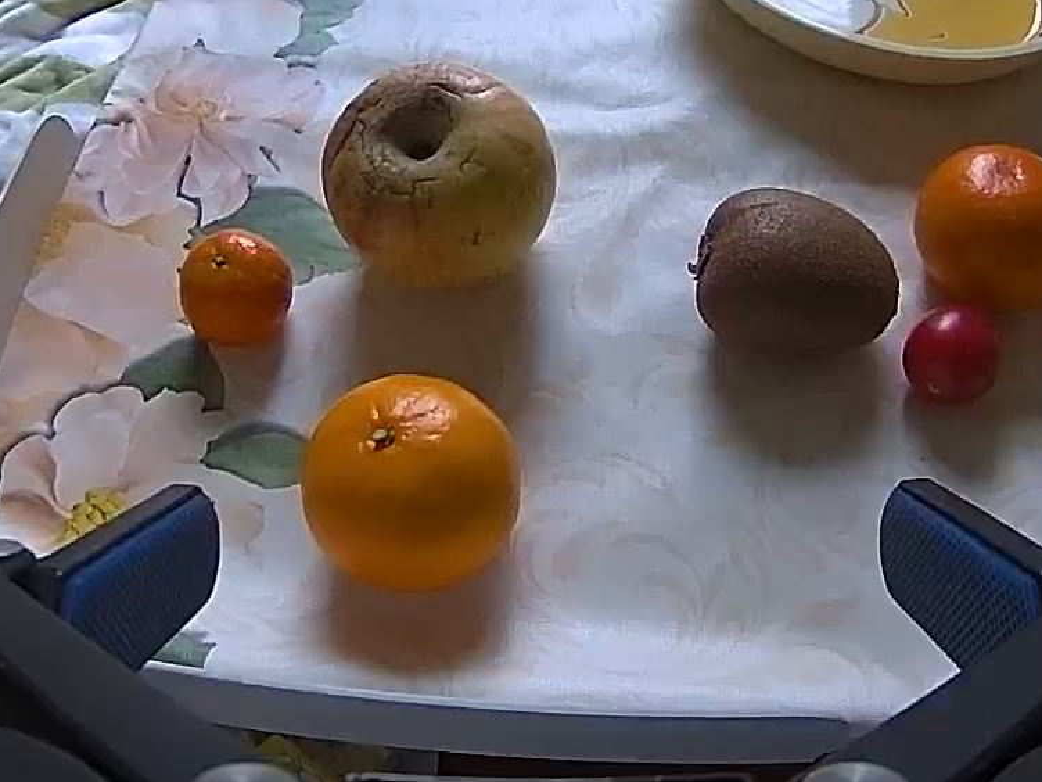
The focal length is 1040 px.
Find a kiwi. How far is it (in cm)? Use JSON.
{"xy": [797, 271], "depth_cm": 28.8}
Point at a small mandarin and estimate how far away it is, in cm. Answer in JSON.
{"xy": [236, 284], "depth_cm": 30.1}
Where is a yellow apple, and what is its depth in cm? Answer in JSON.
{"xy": [437, 174], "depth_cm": 28.9}
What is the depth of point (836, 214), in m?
0.30
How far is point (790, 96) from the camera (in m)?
0.38
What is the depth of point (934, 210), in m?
0.31
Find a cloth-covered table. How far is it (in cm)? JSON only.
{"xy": [690, 538], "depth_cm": 27.5}
